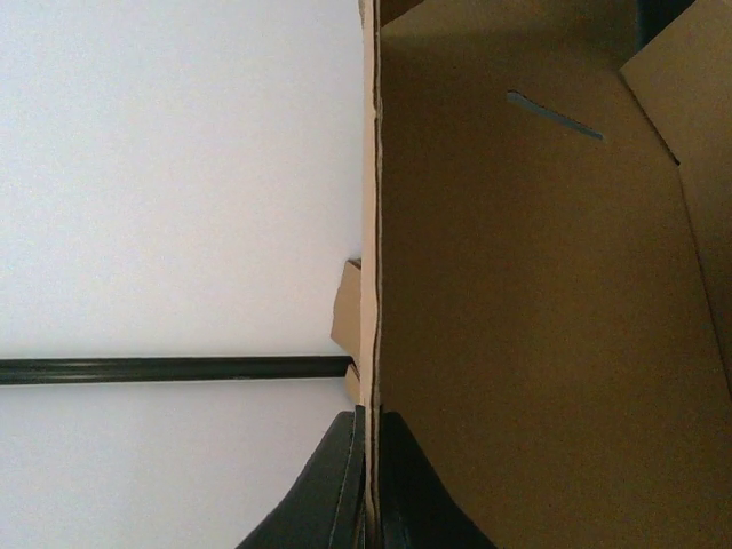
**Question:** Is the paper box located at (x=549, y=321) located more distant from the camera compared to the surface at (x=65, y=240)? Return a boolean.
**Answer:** false

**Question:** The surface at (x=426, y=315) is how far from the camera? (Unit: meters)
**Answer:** The surface at (x=426, y=315) sits 0.14 m from the camera.

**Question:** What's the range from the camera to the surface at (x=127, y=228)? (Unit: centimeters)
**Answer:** The distance from the camera to the surface at (x=127, y=228) is 61 cm.

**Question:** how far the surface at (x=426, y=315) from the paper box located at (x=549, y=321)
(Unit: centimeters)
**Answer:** The segment joining the surface at (x=426, y=315) and the paper box located at (x=549, y=321) has a length of 5 cm.

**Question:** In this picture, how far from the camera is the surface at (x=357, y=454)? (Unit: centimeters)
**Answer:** The surface at (x=357, y=454) is at a depth of 7 cm.

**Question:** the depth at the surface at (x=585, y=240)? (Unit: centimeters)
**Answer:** Relative to the camera, the surface at (x=585, y=240) sits at a depth of 17 cm.

